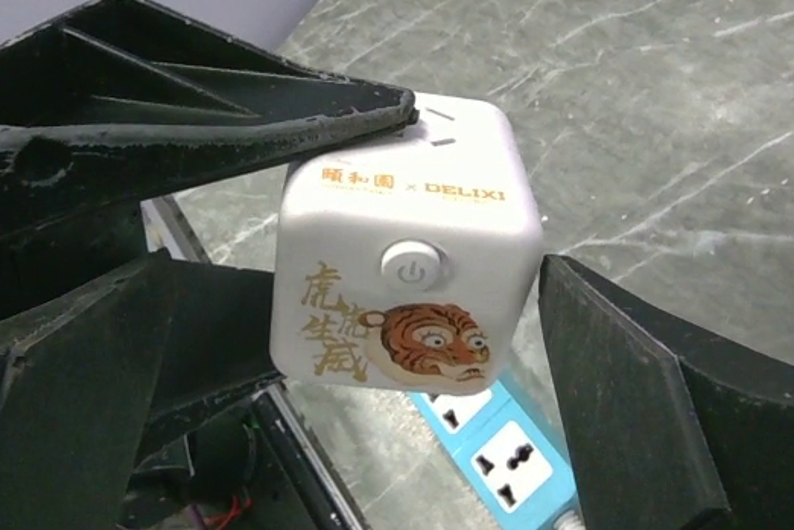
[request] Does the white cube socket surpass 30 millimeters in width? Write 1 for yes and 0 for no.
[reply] 1
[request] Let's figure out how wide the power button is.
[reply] 12 millimeters
